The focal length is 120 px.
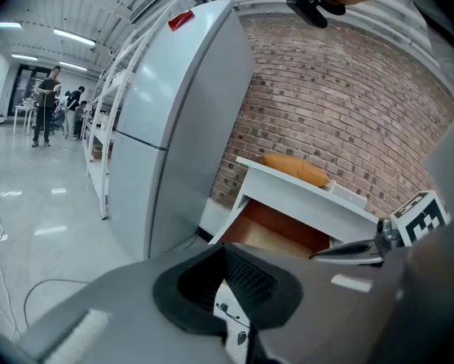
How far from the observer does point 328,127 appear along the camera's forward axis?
2.087 feet

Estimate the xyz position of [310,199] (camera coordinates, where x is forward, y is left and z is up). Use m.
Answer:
(0.264, -0.201, -0.042)

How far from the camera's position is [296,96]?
70.4cm

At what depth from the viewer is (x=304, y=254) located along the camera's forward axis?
13.87 inches

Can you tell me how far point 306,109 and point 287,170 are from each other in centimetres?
49.1

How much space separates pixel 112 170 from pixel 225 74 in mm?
839

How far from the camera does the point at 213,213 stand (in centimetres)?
99.6

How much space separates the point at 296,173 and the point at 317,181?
122 millimetres

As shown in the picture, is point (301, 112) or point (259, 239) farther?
point (301, 112)

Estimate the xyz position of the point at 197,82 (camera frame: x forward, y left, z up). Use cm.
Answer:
(41.2, 11.6, 40.0)

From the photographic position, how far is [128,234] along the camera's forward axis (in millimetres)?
559

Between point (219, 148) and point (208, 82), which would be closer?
point (208, 82)

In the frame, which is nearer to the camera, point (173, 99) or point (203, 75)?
point (173, 99)

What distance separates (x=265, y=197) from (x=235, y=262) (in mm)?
251

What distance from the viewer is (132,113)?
46.3 cm

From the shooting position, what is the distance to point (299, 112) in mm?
708

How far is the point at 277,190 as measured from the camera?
0.980ft
